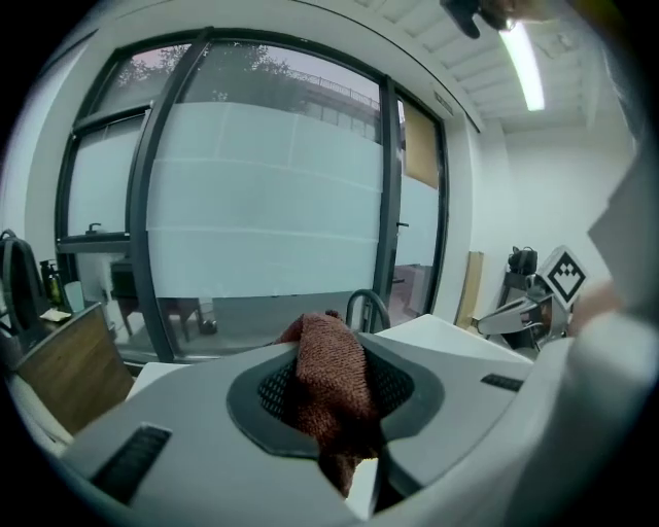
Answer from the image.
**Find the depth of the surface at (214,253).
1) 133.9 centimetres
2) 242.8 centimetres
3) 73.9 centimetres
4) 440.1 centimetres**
3)

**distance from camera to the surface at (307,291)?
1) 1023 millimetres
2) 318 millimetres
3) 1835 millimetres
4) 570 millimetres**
1)

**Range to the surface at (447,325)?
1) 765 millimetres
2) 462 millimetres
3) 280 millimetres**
1)

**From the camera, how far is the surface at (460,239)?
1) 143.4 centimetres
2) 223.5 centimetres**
1)

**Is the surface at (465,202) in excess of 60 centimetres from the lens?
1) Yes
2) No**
1)

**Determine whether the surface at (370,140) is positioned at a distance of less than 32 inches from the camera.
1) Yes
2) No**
2)

